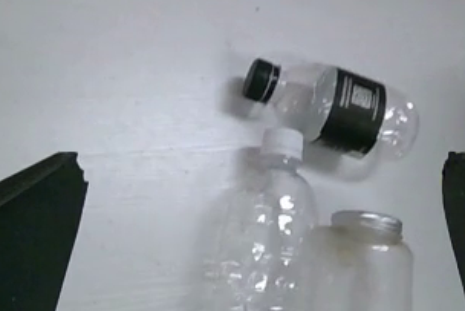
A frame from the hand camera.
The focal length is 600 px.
Was the camera aimed too far left to have the black-labelled bottle seen at <346, 112> centred?
A: yes
B: no
=> A: yes
Is a rightward sweep from the image centre the one that risks meeting the black-labelled bottle seen at <346, 112>?
A: no
B: yes
=> B: yes
